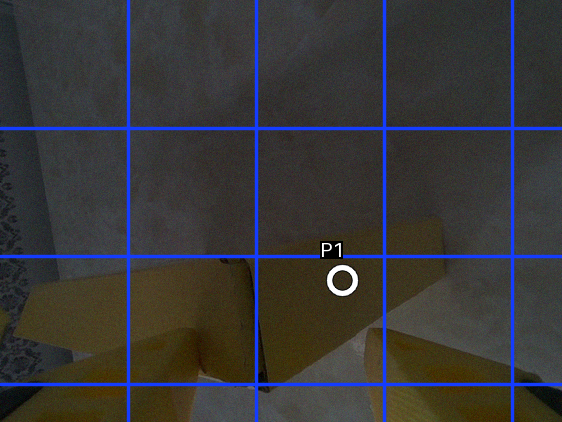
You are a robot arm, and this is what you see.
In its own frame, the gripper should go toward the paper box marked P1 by 0.7 inches to the right and 0.3 inches up.
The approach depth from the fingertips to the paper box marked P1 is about 0.8 inches.
